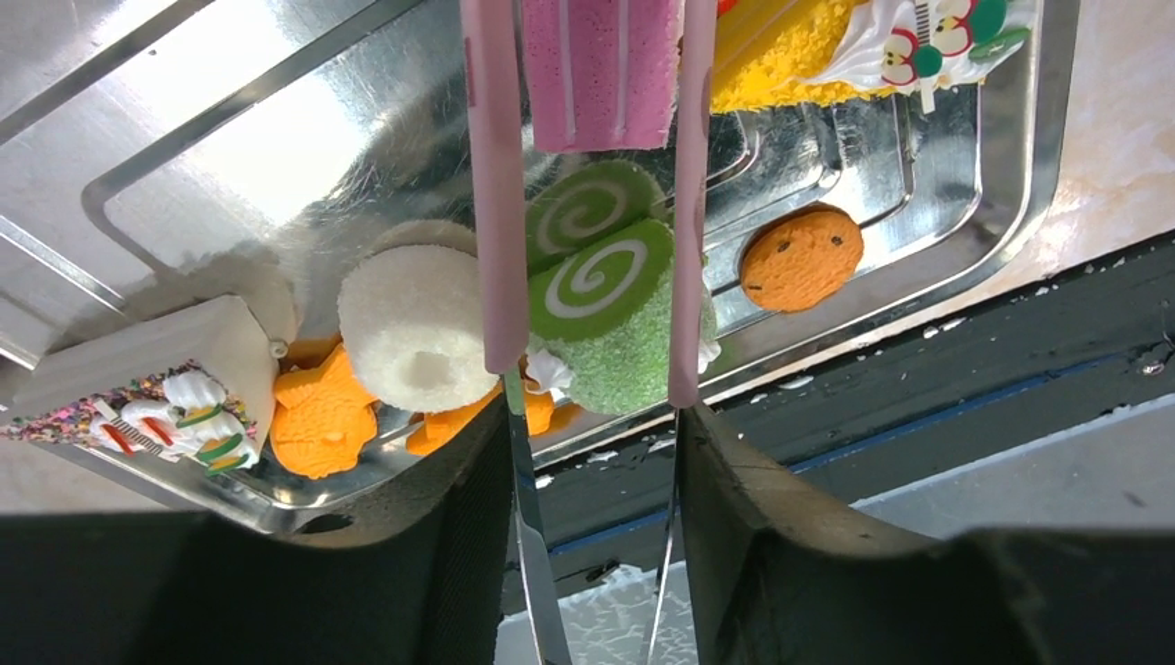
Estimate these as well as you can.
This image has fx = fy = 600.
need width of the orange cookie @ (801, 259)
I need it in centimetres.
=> 4.3 centimetres
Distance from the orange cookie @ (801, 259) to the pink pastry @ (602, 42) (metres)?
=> 0.116 metres
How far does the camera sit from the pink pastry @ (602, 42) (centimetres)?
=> 11.5 centimetres
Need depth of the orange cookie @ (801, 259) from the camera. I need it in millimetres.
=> 203 millimetres
